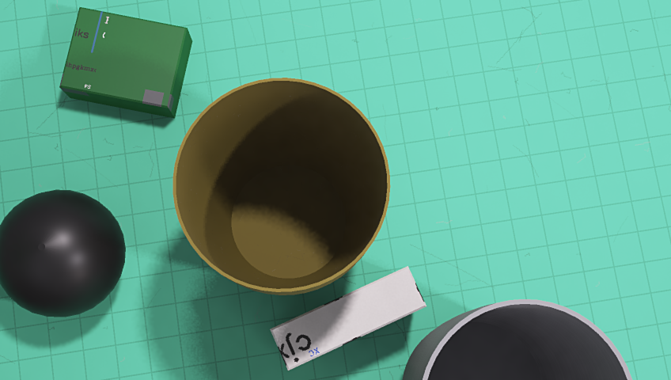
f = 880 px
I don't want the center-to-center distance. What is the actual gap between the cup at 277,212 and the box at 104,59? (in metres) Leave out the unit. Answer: 0.042
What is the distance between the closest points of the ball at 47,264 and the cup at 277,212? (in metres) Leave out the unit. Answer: 0.039
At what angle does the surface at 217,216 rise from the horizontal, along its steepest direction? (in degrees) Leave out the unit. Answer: 79
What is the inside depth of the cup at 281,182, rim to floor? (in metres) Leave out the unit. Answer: 0.109
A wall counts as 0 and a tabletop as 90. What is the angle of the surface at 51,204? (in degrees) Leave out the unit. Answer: 48
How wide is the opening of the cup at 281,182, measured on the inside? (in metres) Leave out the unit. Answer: 0.076
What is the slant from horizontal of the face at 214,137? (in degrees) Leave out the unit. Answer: 88
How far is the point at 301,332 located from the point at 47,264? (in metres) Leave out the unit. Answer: 0.109
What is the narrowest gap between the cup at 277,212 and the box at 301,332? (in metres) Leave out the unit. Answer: 0.008
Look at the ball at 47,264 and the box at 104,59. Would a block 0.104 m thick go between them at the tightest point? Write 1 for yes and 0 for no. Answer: 0
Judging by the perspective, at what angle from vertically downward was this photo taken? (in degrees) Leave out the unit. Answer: 10
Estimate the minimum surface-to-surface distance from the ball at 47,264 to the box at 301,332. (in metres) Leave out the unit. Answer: 0.072
